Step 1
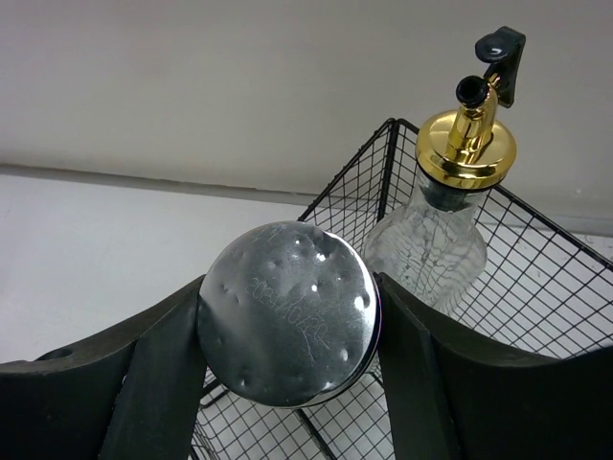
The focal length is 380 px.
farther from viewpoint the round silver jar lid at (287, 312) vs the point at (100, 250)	The point at (100, 250).
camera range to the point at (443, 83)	0.363 m.
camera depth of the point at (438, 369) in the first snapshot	0.074 m.
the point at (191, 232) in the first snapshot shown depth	0.494 m.
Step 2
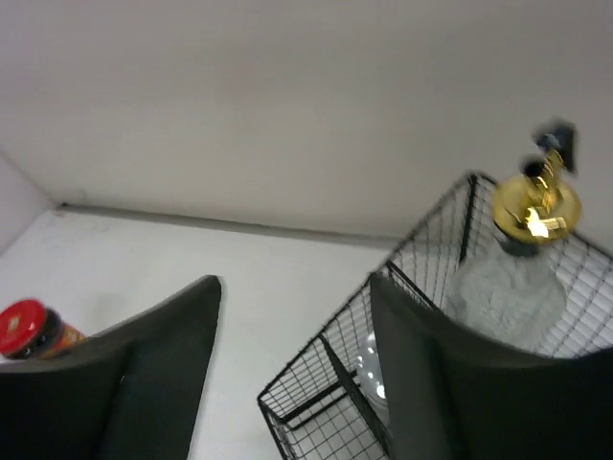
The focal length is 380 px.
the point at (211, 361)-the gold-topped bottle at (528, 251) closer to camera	The gold-topped bottle at (528, 251).
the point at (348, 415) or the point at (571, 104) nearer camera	The point at (571, 104).
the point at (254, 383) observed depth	0.450 m.
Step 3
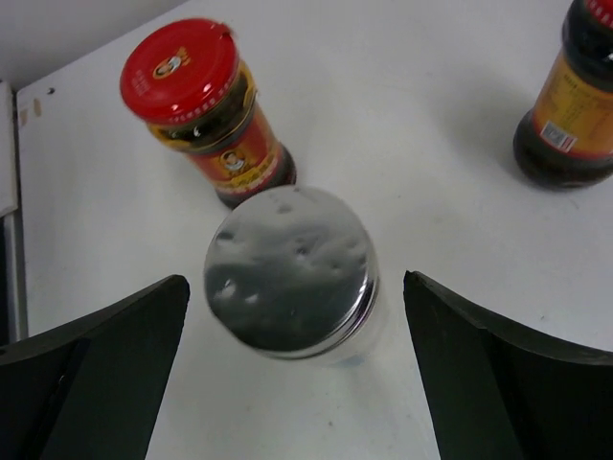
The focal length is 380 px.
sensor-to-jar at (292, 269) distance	0.121 m.
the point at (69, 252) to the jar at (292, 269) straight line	0.299 m.
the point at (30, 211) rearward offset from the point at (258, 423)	0.119 m.
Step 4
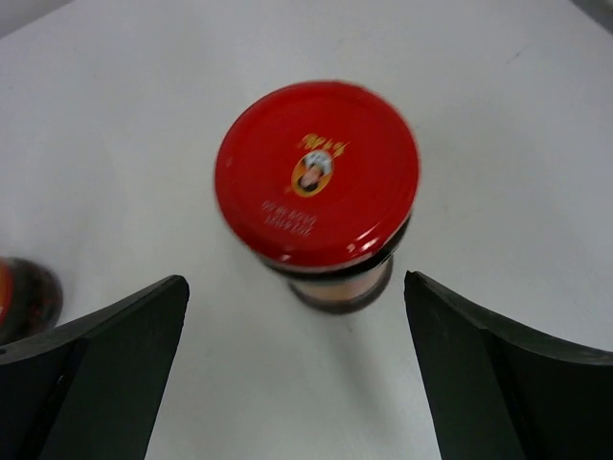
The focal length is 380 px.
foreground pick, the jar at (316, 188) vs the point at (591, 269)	The jar at (316, 188).
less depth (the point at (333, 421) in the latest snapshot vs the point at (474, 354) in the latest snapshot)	The point at (474, 354) in the latest snapshot.
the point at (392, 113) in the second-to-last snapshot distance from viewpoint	0.309 m.
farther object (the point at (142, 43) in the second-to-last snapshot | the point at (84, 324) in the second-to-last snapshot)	The point at (142, 43) in the second-to-last snapshot.
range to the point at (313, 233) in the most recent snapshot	0.112 m.
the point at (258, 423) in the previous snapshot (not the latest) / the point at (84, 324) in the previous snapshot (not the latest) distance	0.185 m.
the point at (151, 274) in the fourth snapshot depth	0.259 m.
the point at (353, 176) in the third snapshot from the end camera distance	0.494 m.
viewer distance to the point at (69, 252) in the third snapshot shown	0.335 m.
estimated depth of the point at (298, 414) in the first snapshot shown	0.361 m.
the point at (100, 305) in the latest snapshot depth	0.256 m.
